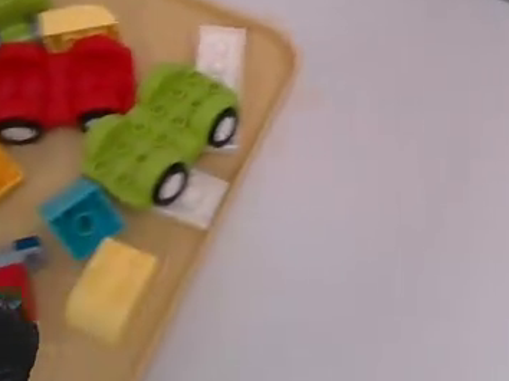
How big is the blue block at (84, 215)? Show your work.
True size ~ 3.2 cm
Edge pixels: (58, 236), (107, 198)
Size in the image = sqrt((107 - 58)**2 + (236 - 198)**2) = 62 px
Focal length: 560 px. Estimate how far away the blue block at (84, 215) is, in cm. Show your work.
Depth = focal length * true size / size in the image = 560 * 3.2 / 62 = 28.9 cm
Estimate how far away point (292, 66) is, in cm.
40.1
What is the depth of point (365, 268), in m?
0.342
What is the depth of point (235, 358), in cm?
30.8
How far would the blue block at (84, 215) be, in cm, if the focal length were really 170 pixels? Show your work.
Depth = focal length * true size / size in the image = 170 * 3.2 / 62 = 8.8 cm
